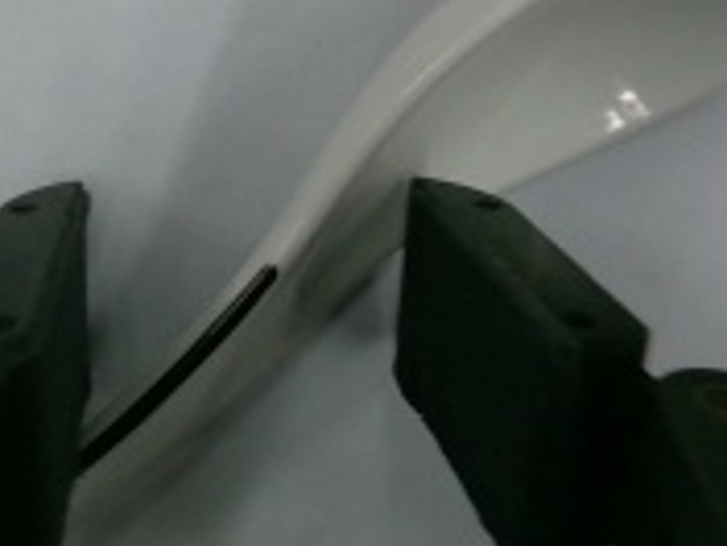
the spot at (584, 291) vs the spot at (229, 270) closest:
spot at (584, 291)
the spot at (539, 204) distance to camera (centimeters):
11
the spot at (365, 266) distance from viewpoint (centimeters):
10
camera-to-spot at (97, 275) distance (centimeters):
11
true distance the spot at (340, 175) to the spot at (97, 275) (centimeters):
4
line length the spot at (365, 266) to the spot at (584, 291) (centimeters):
3
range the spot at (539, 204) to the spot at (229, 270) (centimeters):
4
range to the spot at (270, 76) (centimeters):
11
